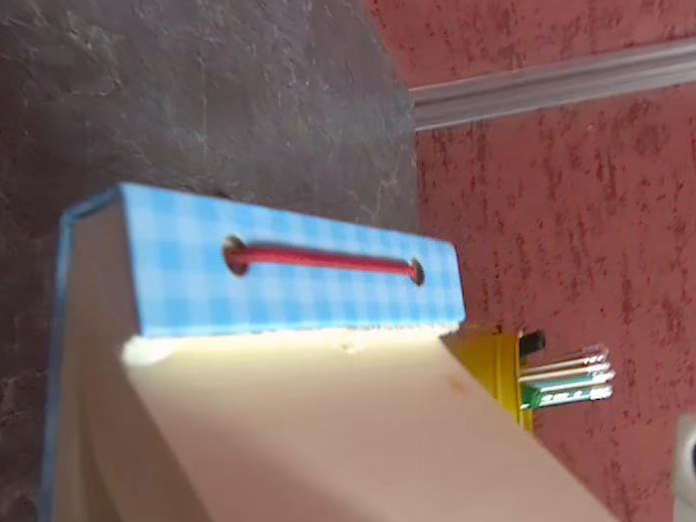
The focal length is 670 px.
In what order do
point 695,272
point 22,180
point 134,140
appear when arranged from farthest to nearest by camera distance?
1. point 695,272
2. point 134,140
3. point 22,180

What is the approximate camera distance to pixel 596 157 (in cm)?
76.2

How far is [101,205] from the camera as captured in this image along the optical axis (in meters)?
0.102

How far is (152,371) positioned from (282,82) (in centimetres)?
36.1

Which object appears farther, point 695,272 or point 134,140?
point 695,272

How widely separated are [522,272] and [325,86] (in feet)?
1.151

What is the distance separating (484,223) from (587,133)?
0.507ft

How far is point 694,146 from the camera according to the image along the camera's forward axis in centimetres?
72.6

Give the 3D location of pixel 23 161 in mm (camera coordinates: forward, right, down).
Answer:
(233, -99, -27)

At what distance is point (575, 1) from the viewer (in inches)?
26.75

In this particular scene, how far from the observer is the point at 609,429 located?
0.674 meters

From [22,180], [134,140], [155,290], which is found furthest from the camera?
[134,140]

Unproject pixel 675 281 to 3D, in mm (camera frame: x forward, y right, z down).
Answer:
(692, 360, 21)

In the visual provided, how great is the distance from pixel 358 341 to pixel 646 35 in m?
0.718

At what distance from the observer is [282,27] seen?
0.451m

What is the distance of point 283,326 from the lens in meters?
0.112

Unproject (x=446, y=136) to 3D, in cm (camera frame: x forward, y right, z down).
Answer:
(83.6, 12.6, -13.8)

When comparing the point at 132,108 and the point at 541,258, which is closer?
the point at 132,108

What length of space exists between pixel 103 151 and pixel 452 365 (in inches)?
6.85

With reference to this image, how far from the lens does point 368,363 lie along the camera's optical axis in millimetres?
132

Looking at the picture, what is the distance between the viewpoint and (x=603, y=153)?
2.497 feet

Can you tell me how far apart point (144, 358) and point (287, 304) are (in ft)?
0.085
